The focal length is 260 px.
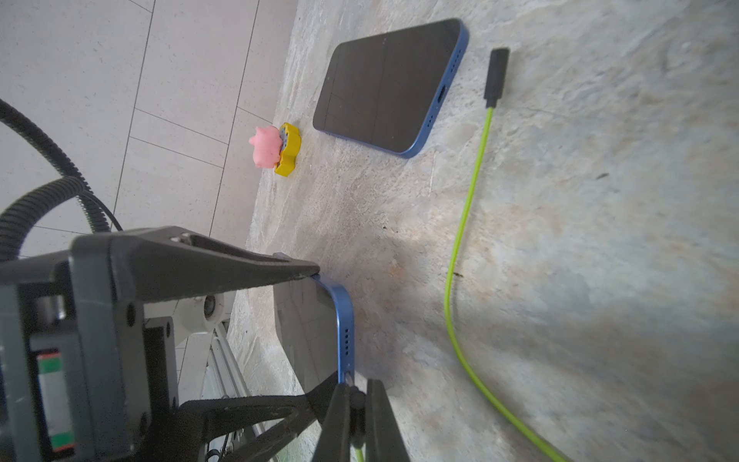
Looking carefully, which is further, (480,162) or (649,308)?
(480,162)

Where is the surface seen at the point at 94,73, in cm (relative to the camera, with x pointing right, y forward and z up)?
(-34.3, 33.8, 21.0)

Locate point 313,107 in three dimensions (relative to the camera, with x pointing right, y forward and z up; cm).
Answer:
(-4.9, 28.8, 14.2)

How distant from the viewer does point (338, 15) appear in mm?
274

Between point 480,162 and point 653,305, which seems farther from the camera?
point 480,162

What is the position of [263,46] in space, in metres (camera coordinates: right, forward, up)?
(-0.160, 0.441, 0.316)

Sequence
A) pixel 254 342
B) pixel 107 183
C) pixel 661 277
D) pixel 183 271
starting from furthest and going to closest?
pixel 107 183
pixel 254 342
pixel 183 271
pixel 661 277

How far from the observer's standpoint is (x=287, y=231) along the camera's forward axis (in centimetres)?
29.3

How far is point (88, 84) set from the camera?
1.104 ft

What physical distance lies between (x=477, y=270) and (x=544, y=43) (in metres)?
0.094

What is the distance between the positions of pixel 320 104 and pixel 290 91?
13.9 centimetres

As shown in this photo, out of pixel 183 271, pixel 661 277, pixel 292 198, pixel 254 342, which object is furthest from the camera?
pixel 254 342

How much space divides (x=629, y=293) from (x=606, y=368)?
2.3cm

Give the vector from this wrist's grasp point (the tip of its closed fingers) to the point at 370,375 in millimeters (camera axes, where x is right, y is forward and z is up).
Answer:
(2, 63, -23)

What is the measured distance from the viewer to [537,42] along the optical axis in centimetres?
11.2

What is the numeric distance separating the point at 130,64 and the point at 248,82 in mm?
152

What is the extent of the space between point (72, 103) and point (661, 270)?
21.64 inches

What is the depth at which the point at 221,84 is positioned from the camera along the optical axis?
0.417 m

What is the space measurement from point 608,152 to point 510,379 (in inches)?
3.26

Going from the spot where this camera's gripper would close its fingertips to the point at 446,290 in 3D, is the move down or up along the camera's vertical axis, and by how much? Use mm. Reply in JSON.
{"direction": "up", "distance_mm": 31}

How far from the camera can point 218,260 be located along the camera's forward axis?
10.6 centimetres

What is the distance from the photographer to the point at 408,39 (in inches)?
6.50

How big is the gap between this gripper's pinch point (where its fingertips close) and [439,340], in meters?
0.048

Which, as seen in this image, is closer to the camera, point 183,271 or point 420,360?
point 183,271

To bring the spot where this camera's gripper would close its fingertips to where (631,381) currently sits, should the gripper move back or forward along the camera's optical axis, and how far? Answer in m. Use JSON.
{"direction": "back", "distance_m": 0.018}

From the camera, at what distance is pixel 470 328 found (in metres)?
0.115

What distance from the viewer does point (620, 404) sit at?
77mm
